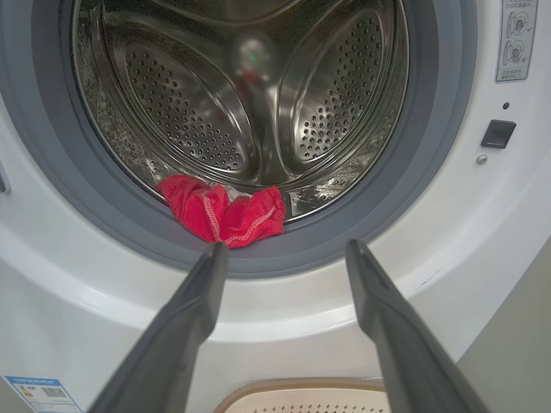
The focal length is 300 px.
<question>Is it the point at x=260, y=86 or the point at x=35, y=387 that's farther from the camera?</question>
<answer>The point at x=260, y=86.</answer>
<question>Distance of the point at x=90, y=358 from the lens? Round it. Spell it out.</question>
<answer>Thirty-four centimetres.</answer>
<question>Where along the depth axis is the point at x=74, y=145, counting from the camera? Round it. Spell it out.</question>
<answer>Twenty-five centimetres.</answer>
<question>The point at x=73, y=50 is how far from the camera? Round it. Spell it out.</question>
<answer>Twenty-four centimetres.</answer>
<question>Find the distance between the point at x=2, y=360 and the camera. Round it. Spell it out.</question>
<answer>Thirty-four centimetres.</answer>
